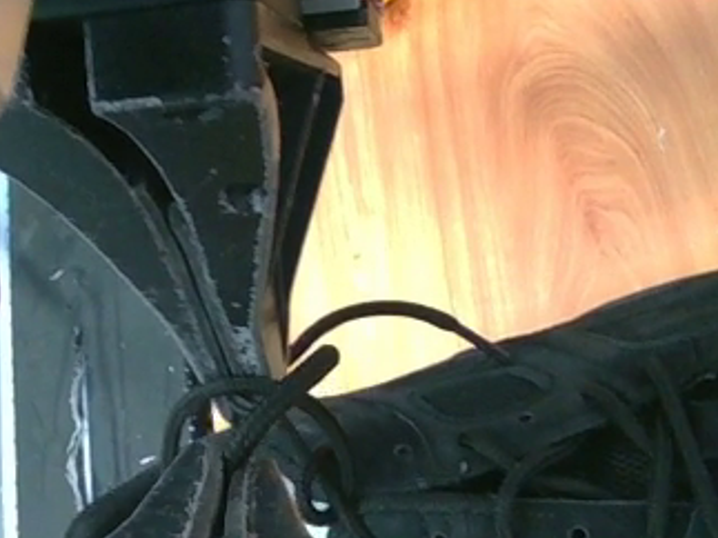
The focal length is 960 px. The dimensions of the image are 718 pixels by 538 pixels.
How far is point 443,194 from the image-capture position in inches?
14.21

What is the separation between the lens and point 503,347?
26.4cm

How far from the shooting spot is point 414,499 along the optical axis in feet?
0.716

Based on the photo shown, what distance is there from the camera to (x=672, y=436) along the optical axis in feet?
0.706

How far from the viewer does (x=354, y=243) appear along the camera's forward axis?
37.7 centimetres

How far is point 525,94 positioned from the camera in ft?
1.158

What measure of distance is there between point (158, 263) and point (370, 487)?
84mm

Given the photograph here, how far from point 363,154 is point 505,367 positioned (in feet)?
0.510

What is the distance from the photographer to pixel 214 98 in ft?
0.395

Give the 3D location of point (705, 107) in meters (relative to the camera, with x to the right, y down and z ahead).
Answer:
(0.107, -0.050, 0.315)

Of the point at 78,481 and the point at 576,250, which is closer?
the point at 576,250

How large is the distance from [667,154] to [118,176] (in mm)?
217

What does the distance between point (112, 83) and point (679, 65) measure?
24.7 centimetres

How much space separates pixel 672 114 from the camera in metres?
0.320

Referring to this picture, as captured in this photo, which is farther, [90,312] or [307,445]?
[90,312]

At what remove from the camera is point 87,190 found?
0.152m

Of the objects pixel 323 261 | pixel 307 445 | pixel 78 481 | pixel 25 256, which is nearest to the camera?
pixel 307 445

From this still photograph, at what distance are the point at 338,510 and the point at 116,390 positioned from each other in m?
0.239

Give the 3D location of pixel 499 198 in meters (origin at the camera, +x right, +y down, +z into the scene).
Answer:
(0.048, -0.024, 0.347)

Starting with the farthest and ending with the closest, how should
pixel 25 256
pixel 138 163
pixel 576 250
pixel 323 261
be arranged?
pixel 25 256 → pixel 323 261 → pixel 576 250 → pixel 138 163

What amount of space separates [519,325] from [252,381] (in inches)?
6.01

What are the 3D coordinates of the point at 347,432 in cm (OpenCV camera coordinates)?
(-0.3, 4.2, 24.2)

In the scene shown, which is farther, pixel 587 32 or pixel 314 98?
pixel 587 32
